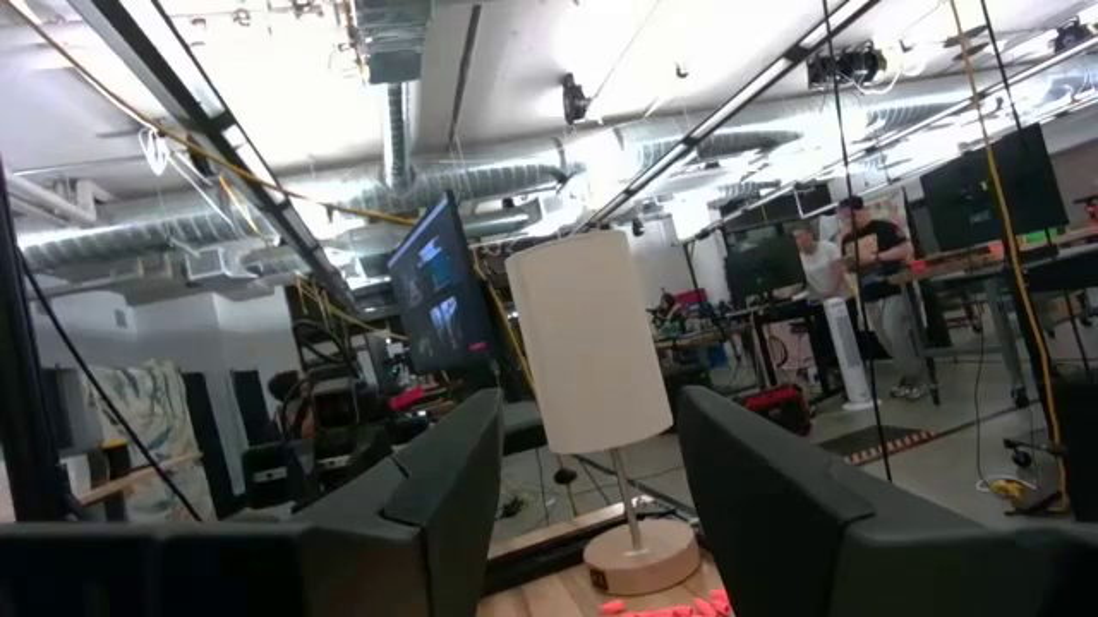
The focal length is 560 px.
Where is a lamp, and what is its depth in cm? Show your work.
Location: (573, 275)
Edges: (546, 430), (666, 400)
Apparent size = sqrt((666 - 546)^2 + (430 - 400)^2) = 124 px
True size ≈ 14.5 cm
Distance from the camera = focal length * true size / apparent size = 560 * 14.5 / 124 = 65.5 cm
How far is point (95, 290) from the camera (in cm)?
462.9
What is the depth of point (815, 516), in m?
0.06
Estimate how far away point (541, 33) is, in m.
3.56
